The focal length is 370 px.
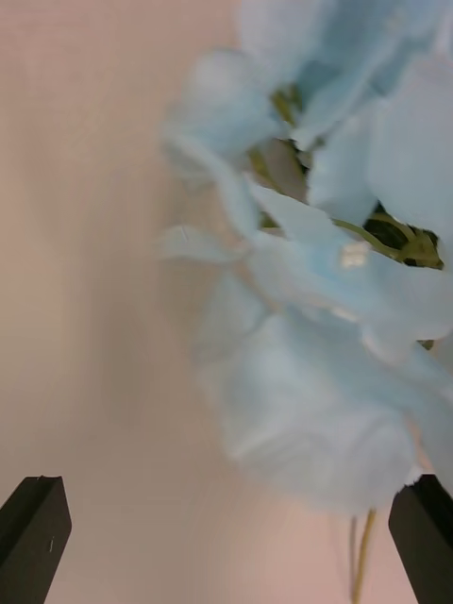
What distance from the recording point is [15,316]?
0.184m

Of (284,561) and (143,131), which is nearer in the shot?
(143,131)

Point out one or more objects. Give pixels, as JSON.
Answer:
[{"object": "pale petals", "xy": [321, 330]}]

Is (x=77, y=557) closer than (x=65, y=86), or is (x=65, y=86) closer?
(x=65, y=86)

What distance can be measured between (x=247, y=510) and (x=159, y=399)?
80 millimetres

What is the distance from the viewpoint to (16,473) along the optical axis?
8.48 inches

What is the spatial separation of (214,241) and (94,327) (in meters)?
0.073

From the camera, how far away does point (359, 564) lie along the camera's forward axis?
203 millimetres

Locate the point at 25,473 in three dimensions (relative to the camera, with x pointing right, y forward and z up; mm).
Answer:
(-115, 215, -99)

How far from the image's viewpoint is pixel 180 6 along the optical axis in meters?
0.136

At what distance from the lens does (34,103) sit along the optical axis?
153mm

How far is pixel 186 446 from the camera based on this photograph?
19.4 cm

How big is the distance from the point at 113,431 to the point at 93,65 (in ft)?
0.562

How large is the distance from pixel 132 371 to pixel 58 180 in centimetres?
9.5

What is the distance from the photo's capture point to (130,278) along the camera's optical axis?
17.0 cm

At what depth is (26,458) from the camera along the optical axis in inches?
8.30

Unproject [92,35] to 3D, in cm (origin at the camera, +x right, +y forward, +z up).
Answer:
(-5.0, 14.3, 10.5)
